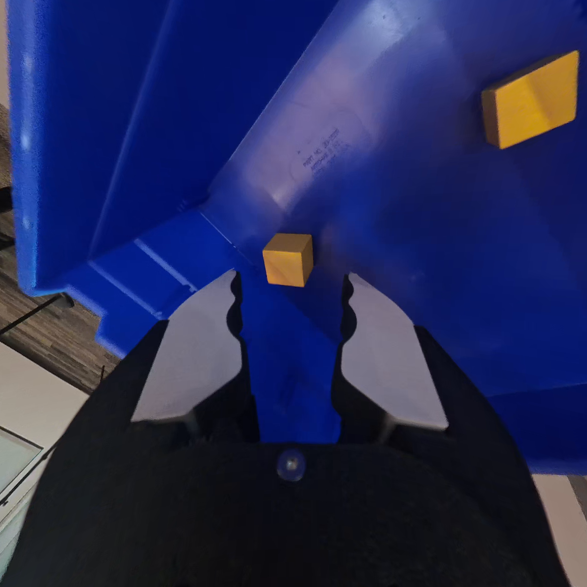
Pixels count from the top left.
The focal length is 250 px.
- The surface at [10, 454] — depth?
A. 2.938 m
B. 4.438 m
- A
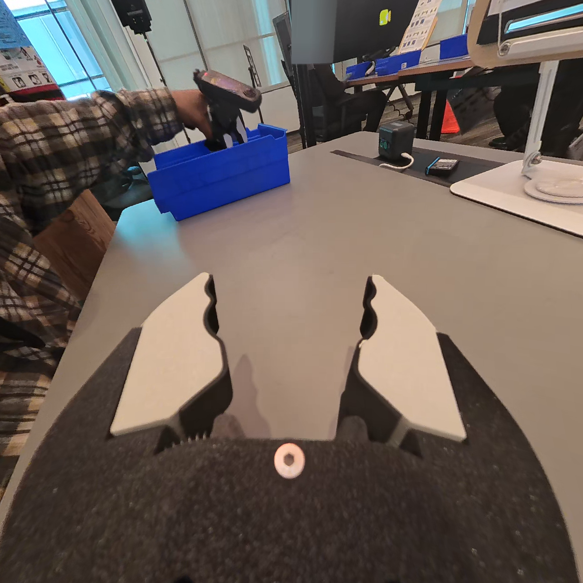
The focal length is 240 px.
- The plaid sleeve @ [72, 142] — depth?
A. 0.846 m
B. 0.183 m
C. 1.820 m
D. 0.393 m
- D
